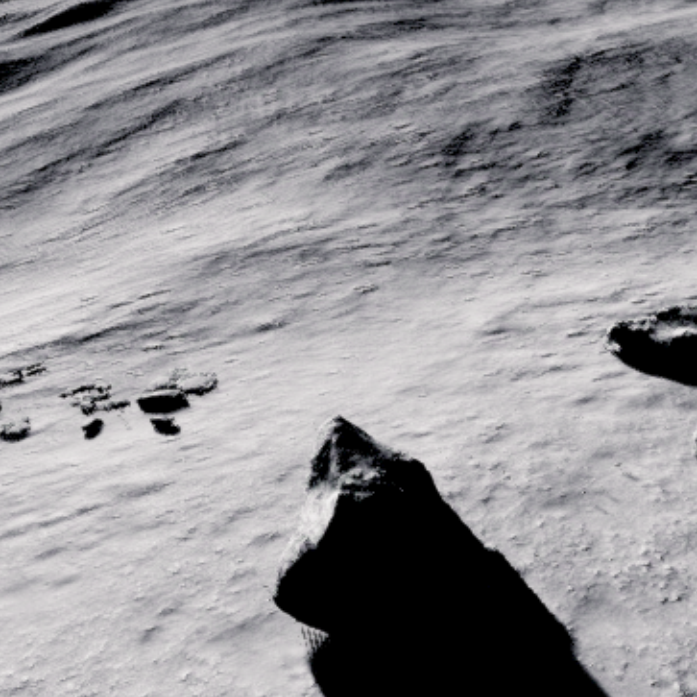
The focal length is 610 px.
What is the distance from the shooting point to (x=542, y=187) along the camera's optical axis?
34303mm

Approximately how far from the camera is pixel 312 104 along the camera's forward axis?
59452mm

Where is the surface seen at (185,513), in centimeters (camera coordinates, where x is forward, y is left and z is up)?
(1142, 304, -313)

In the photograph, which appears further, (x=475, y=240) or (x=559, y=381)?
(x=475, y=240)

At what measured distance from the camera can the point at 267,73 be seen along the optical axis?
244 feet

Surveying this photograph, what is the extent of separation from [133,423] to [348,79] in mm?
55849

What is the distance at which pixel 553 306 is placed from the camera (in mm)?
20775

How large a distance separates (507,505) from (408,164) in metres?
33.5

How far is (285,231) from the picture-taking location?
32661 millimetres

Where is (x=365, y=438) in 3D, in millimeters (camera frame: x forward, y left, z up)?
(8598, -259, -1300)

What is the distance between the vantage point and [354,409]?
49.3 feet

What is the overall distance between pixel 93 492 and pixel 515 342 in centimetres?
1205

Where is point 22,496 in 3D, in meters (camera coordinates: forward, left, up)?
(13.01, 6.85, -3.16)

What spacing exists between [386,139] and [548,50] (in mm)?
22490

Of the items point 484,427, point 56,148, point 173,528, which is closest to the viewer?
point 173,528

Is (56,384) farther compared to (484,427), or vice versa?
(56,384)

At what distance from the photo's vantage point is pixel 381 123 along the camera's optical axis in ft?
163

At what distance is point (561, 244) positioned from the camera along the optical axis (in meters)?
26.9

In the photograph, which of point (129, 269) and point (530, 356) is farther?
point (129, 269)

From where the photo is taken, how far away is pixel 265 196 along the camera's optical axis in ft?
134

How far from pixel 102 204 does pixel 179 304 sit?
29.9 m

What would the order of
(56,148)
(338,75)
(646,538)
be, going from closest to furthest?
(646,538) → (338,75) → (56,148)

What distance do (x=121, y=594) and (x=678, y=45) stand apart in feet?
192
